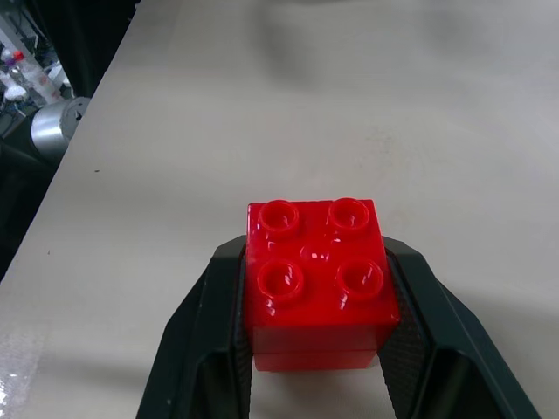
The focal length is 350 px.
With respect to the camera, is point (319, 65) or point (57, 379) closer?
point (57, 379)

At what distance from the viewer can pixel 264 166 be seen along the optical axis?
0.429 feet

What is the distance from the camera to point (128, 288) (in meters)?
0.108

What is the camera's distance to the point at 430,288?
0.221ft

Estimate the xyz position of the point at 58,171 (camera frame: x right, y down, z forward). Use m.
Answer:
(-0.089, -0.015, 0.139)

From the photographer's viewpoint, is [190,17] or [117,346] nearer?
[117,346]

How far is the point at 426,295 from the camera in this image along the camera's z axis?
6.6 centimetres

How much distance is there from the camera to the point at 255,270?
0.073 meters

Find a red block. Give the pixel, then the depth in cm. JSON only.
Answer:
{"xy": [316, 277], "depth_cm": 7.2}

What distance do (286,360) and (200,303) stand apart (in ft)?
0.095

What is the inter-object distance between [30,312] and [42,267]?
0.050 ft

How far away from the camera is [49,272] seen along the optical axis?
0.375 ft

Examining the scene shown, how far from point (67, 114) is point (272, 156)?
0.306 meters

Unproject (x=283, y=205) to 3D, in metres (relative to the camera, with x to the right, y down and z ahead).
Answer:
(0.002, -0.001, 0.079)

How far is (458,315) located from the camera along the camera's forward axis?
2.46 inches

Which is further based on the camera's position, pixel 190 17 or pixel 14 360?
pixel 190 17

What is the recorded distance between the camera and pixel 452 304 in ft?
0.213

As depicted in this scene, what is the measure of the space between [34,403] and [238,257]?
0.073 m
